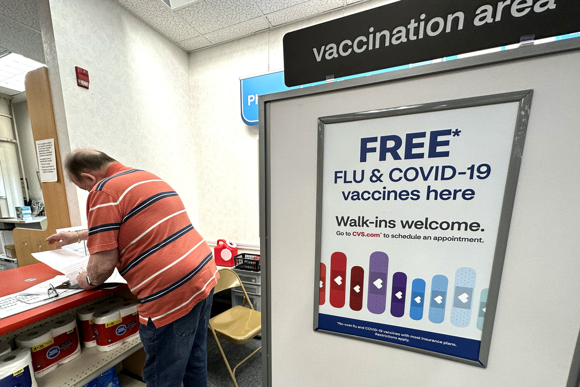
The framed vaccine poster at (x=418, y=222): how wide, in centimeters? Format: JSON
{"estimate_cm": 51.2}

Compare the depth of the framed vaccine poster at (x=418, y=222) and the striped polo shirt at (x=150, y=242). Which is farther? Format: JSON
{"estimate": "striped polo shirt"}

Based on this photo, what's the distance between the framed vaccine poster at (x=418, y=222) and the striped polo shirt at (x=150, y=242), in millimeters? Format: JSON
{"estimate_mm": 1007}

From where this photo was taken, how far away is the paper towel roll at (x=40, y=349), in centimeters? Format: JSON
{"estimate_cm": 116.6}

